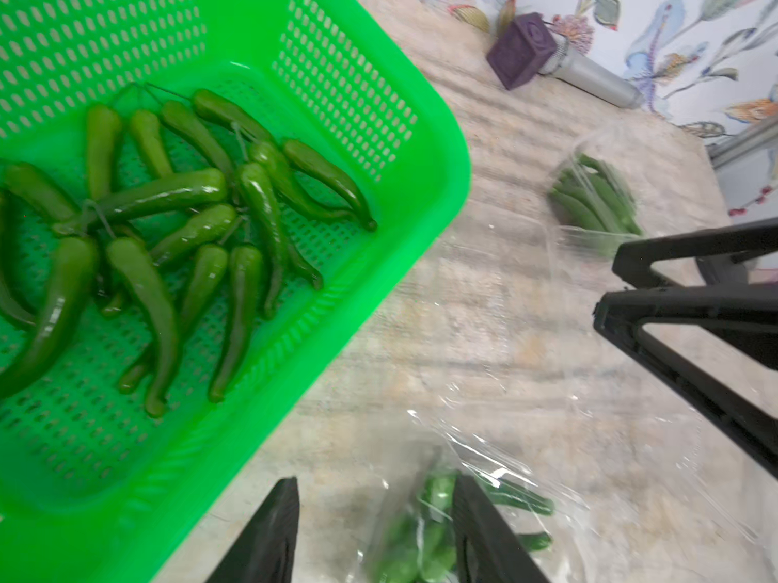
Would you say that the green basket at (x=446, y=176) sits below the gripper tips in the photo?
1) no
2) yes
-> 1) no
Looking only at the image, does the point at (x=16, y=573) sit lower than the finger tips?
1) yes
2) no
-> 1) yes
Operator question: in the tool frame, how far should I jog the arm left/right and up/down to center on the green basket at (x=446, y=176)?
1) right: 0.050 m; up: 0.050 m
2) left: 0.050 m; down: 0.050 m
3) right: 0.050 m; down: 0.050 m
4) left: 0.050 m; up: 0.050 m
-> 1) right: 0.050 m; up: 0.050 m
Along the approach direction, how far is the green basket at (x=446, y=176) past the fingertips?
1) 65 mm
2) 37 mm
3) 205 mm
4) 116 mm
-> 3) 205 mm
